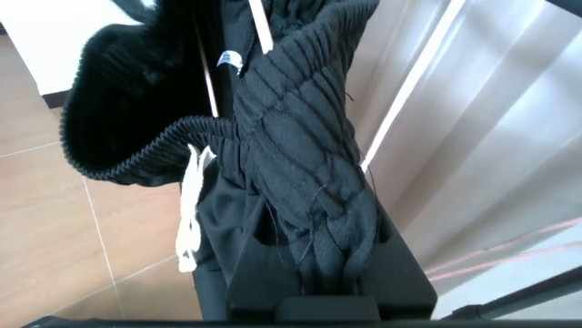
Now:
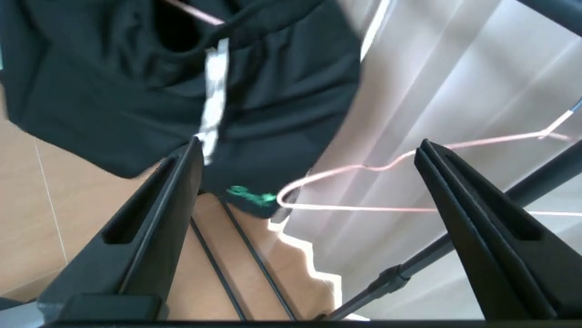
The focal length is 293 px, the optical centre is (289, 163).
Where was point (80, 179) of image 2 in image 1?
[121, 197]
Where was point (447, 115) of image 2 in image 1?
[513, 140]
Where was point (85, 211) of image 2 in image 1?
[127, 229]
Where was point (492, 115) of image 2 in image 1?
[568, 142]
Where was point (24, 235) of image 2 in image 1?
[73, 254]
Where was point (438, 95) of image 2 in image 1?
[503, 120]
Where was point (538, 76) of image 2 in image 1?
out of view
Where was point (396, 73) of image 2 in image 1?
[452, 95]
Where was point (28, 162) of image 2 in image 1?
[74, 182]
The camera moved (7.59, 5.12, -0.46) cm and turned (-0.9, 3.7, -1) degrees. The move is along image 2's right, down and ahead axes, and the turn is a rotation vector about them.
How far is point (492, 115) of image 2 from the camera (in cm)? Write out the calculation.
Match in image 1: (568, 142)
Lens distortion: too large to triangulate
Estimated depth ≈ 51.7 cm
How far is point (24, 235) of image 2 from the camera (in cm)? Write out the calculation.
Match in image 1: (73, 254)
Lens distortion: too large to triangulate
Estimated depth ≈ 108.8 cm
